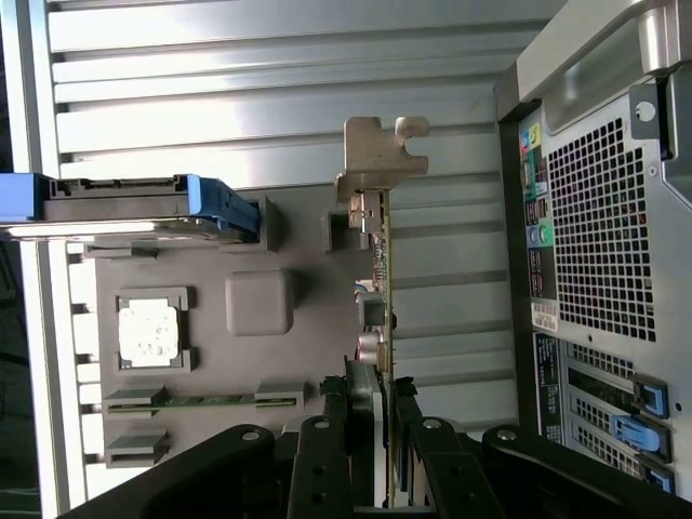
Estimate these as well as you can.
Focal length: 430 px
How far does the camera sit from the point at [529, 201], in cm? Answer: ~31.4cm
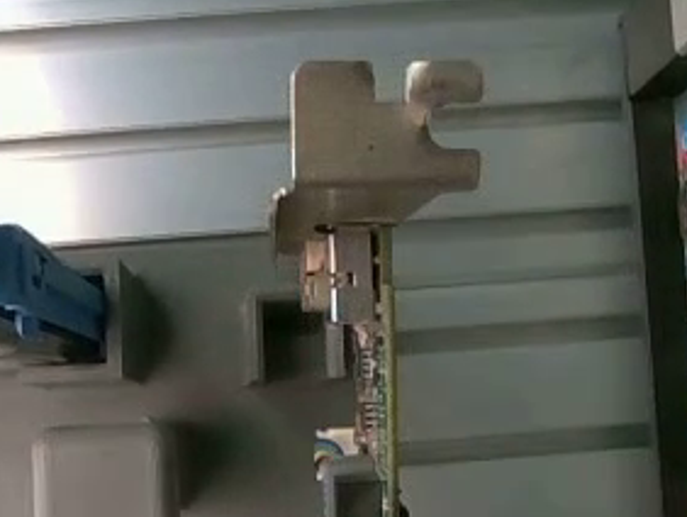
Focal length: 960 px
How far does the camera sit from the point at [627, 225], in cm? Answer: ~35.4cm
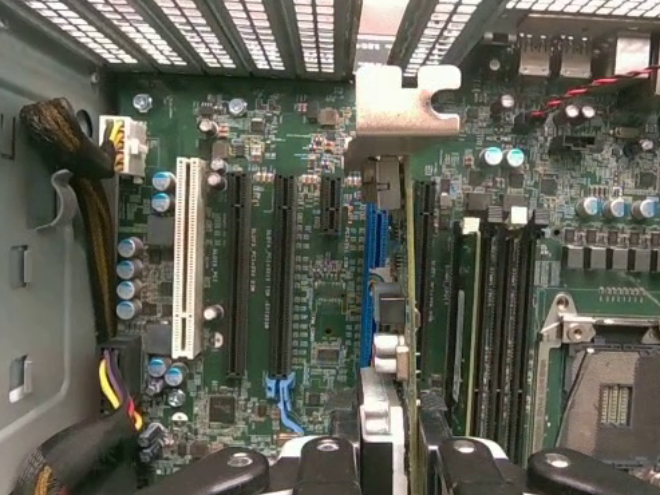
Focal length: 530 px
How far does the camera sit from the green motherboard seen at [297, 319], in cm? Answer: ~24.0cm
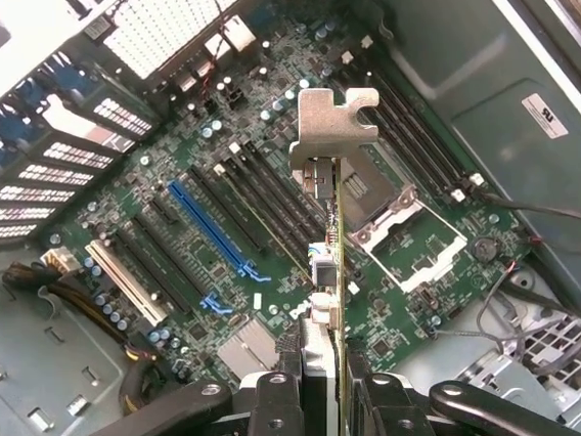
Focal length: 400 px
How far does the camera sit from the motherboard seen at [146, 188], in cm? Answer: ~34.0cm
